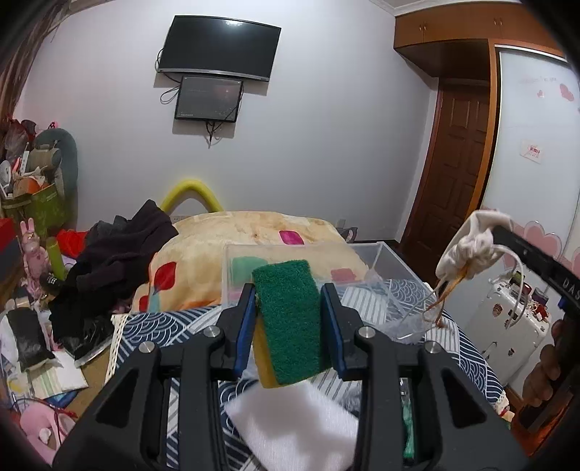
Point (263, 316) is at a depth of 10.8 cm.
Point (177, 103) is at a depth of 103.8 cm.
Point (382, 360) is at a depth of 6.2 cm.
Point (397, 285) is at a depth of 30.5 cm.
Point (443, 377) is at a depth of 5.1 cm.
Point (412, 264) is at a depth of 211.9 cm.
